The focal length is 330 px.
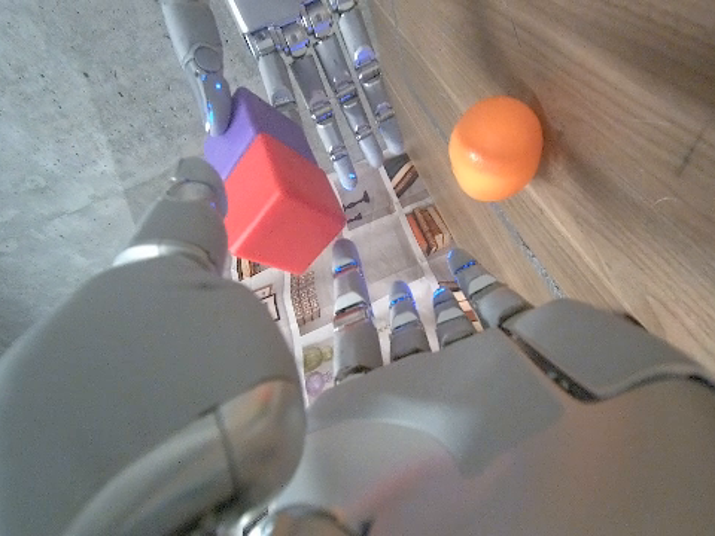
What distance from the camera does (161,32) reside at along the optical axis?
0.721 m

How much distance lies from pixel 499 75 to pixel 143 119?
2.696ft

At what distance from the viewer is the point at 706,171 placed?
0.133m

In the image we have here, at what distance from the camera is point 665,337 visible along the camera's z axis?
0.189m

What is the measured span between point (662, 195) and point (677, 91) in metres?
0.048

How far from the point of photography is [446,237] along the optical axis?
2.363 feet

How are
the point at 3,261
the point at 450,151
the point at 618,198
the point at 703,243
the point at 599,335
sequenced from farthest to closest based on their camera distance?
the point at 3,261 → the point at 450,151 → the point at 618,198 → the point at 703,243 → the point at 599,335

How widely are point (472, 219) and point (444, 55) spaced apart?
218mm

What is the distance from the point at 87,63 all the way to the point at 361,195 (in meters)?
0.604

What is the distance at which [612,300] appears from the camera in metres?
0.229

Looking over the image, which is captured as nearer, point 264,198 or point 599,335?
point 599,335

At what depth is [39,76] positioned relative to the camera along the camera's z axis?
28.98 inches

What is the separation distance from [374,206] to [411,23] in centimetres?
44.9

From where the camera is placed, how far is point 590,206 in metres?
0.220

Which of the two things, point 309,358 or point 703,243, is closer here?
point 703,243

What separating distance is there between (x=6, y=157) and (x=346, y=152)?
94.0cm

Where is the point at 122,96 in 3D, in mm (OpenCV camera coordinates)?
(-492, -336, 785)

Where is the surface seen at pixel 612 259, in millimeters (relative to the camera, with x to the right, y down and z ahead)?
(180, -5, 214)

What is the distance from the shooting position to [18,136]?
80.2 cm

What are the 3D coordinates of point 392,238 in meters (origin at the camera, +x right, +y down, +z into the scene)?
(0.087, -0.062, 0.784)

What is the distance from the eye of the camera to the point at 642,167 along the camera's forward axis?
0.166 meters

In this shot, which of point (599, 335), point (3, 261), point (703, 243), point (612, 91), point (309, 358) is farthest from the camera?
point (3, 261)

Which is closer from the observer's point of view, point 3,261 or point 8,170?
point 8,170
